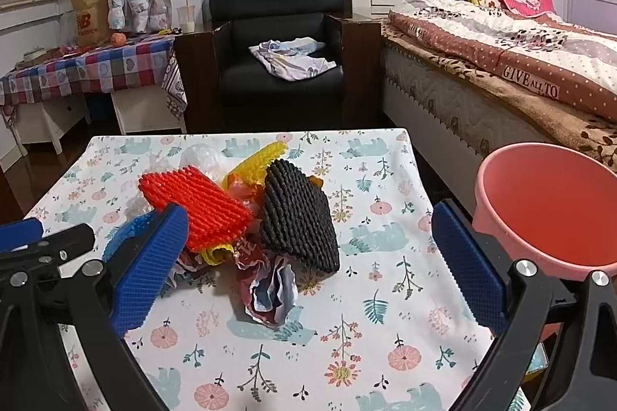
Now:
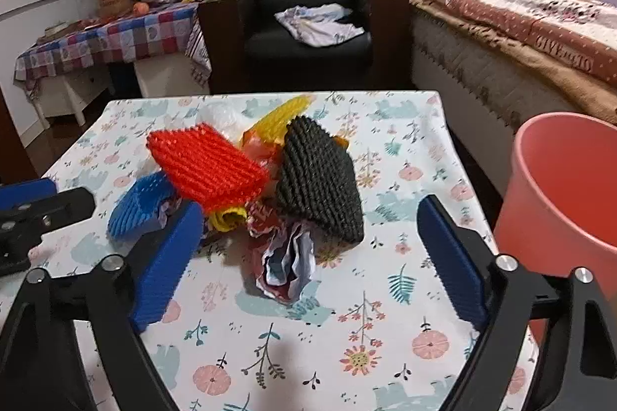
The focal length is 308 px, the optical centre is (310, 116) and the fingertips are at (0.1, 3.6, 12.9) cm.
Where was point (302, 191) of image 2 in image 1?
[283, 229]
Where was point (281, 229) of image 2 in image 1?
[265, 262]
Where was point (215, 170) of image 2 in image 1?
[204, 211]
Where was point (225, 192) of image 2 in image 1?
[215, 231]
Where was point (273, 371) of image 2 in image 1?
[266, 386]
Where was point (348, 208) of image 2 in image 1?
[324, 242]
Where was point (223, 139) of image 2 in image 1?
[208, 181]
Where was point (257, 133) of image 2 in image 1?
[239, 176]
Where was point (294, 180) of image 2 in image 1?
[276, 219]
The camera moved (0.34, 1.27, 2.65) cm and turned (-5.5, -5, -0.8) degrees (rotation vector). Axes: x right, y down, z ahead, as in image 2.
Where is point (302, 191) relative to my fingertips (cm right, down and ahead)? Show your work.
Match in image 1: (283, 229)
Lens distortion: small
Corrected for the turn = (283, 229) rotated by (5.5, 5, 0.8) degrees = (309, 196)
Parallax in x = 309 - 302 = 7 px, too small to triangulate
Depth ≈ 19.5 cm
Right of the camera = (x - centre x) * depth / focal length = (302 - 310) * 19.5 / 308 = -0.5 cm
Down from the camera = (y - centre y) * depth / focal length = (191 - 116) * 19.5 / 308 = 4.7 cm
Offset = (right, down, depth) - fingertips = (-0.5, 4.7, 19.5) - (0.1, 3.6, 12.9) = (-0.6, 1.1, 6.6) cm
Is that point where the fingertips would close? no
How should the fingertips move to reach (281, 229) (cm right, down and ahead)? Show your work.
Match in image 1: (265, 262)
Lens distortion: too large to triangulate
Depth ≈ 19.5 cm
Right of the camera ≈ -1.9 cm
Down from the camera ≈ 7.5 cm
Offset = (right, down, depth) - fingertips = (-1.9, 7.5, 19.5) - (0.1, 3.6, 12.9) = (-2.0, 3.9, 6.6) cm
Is that point where the fingertips would close? no
